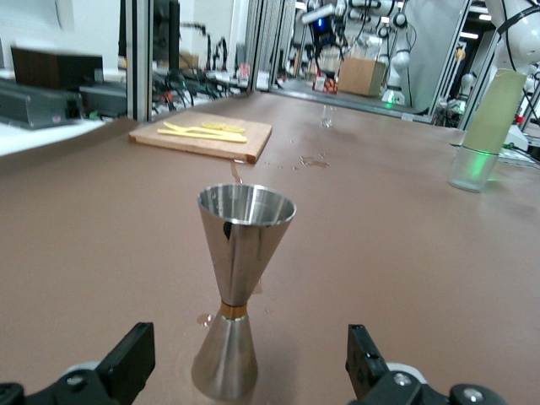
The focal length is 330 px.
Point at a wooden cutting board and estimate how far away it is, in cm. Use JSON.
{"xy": [257, 132], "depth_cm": 76.3}
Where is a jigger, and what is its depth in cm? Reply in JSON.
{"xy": [218, 370], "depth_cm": 19.1}
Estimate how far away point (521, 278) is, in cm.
37.3
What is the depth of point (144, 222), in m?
0.348
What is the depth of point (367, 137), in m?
1.066
